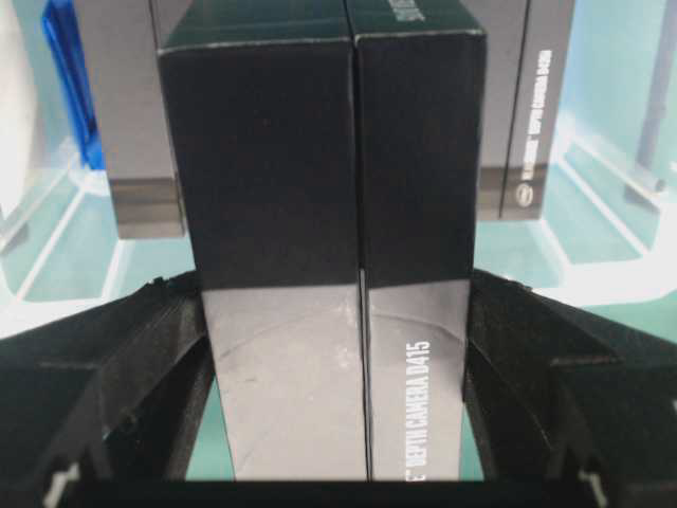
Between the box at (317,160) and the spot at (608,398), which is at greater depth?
The box at (317,160).
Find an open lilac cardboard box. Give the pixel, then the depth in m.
Not in this picture.
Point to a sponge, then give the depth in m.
Can't see any sponge.
